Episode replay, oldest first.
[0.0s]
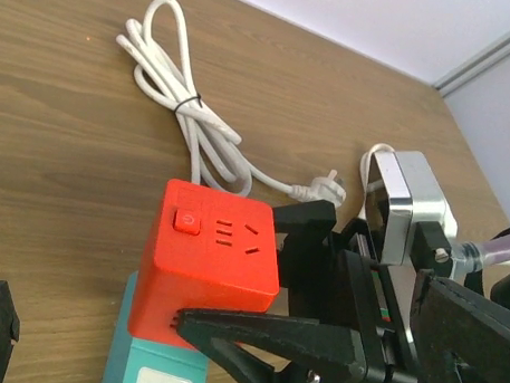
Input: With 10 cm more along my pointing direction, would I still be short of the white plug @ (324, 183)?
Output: Yes.
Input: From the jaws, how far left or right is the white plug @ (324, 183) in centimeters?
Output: Right: 10.6 cm.
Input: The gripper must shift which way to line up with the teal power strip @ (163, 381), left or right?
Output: Left.
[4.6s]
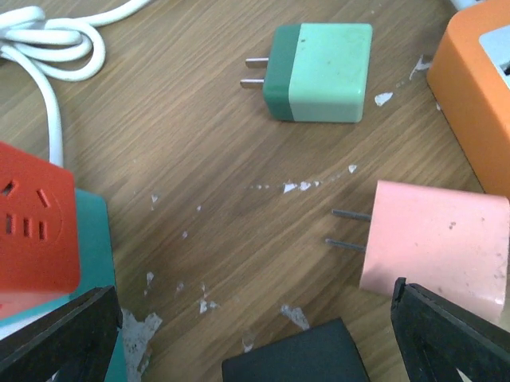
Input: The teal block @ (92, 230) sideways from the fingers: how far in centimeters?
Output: Left: 8.4 cm.
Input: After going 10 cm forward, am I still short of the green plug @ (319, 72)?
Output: No.
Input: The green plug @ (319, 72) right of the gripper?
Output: Yes.
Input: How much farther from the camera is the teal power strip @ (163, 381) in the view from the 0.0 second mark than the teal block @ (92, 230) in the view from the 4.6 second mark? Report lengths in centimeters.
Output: 7.0 cm.
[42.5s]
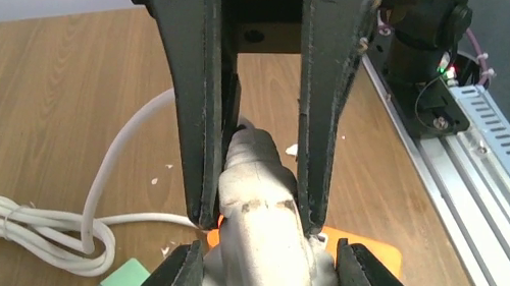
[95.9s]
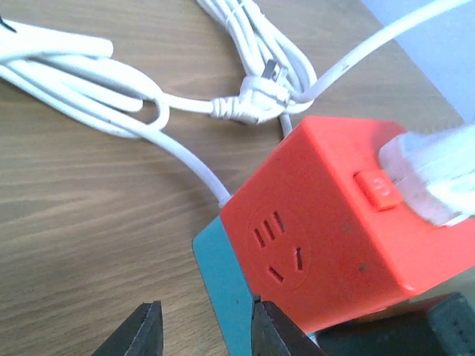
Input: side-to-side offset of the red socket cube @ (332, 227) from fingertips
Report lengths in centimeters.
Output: Right: 3.6 cm.
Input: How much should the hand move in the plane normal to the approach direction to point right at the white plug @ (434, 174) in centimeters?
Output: Right: 6.4 cm, up: 4.0 cm.
